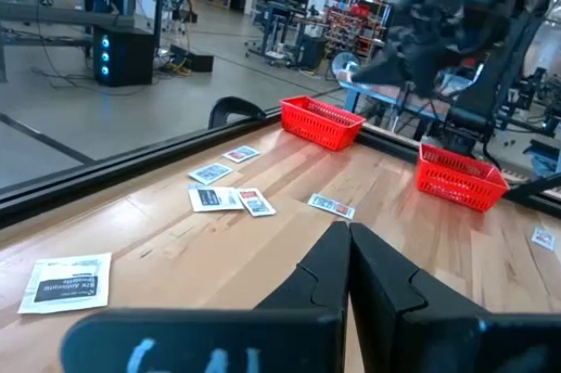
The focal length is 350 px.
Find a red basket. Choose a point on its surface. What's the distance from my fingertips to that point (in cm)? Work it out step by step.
Where the fingertips would meet: at (353, 242), depth ≈ 11.0 cm
Red basket: at (459, 178), depth ≈ 57.3 cm
Forward = object depth - fingertip depth = 57.3 - 11.0 = 46.3 cm
Right of the fingertips ≈ 21.6 cm
Down from the fingertips ≈ -2.4 cm
Distance = √(forward² + right² + down²) = √(46.3² + 21.6² + (-2.4)²) = 51.1 cm
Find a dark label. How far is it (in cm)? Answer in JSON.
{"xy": [55, 290], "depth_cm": 25.1}
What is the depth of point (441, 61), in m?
0.440
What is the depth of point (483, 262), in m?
0.442
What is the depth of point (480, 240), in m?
0.495
